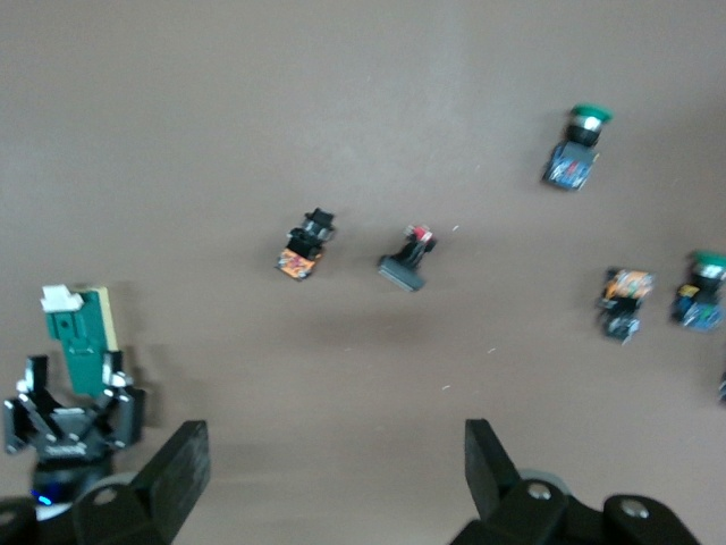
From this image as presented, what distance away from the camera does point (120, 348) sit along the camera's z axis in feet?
1.703

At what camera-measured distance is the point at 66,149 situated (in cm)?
47.6

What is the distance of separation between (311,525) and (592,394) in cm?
38.0

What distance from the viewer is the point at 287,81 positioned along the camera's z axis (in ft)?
1.481

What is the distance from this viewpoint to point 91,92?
46.3cm

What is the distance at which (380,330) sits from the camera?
1.635 feet

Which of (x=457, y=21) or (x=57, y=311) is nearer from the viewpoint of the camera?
(x=457, y=21)

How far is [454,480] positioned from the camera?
0.531 metres

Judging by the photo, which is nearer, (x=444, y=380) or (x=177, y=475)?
(x=177, y=475)

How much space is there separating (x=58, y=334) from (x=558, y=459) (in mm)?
586

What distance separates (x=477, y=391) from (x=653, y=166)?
30.4 centimetres

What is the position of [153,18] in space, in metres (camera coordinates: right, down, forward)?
(-0.218, -0.262, 0.447)

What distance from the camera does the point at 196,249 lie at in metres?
0.490

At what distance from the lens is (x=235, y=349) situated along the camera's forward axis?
512 mm

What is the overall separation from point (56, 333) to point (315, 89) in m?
0.381

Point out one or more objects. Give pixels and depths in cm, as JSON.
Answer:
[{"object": "load switch", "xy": [78, 334], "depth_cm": 47.1}]

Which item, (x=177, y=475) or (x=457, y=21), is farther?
(x=457, y=21)

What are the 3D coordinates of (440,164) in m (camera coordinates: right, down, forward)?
(0.079, -0.115, 0.460)
